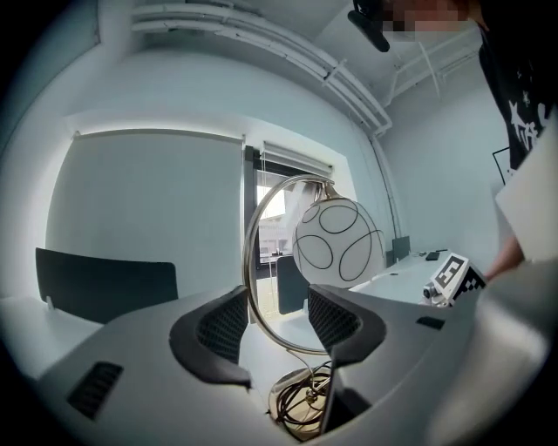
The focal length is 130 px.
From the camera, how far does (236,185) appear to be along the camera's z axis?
26.15 inches

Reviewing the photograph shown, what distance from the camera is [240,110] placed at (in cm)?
59.0

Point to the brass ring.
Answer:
[248, 261]

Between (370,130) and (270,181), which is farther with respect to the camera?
(370,130)

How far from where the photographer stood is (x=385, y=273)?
804 millimetres

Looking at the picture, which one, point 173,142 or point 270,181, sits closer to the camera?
point 173,142

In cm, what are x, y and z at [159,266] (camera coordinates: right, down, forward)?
(-35.9, 13.2, 30.9)

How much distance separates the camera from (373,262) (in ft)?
0.387

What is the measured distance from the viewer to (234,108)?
57.8 centimetres

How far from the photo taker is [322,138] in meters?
0.889

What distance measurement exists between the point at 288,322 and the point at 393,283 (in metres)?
0.679

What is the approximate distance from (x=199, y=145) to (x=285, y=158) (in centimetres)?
58.5

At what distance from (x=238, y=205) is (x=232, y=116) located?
1.658 ft

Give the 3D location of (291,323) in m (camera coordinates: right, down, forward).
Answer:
(0.049, 0.369, 0.411)

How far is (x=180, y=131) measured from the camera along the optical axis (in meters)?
0.554

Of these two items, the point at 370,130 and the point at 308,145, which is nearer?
the point at 308,145

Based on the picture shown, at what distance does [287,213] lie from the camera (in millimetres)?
995

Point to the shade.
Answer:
(337, 243)

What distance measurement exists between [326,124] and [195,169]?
1152 millimetres
